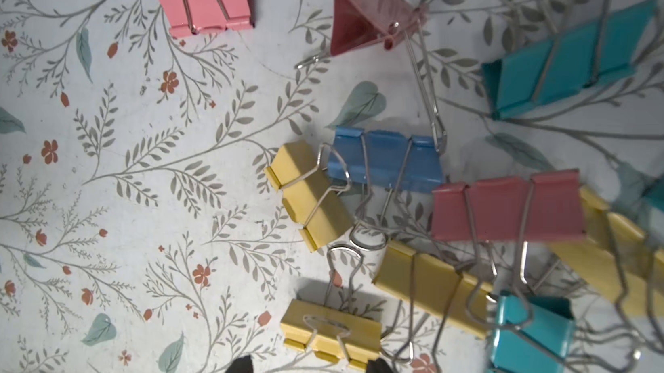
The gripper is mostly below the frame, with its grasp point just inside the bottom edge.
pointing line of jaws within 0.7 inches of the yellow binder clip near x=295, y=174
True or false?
false
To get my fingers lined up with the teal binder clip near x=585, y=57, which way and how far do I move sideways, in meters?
Probably 0.108 meters to the right.
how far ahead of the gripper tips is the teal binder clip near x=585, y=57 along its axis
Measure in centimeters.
That'd be 6.1 centimeters.
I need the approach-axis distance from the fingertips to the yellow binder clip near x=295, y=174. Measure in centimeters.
It's 7.0 centimeters.
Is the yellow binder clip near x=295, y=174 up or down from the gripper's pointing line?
The gripper should go up.
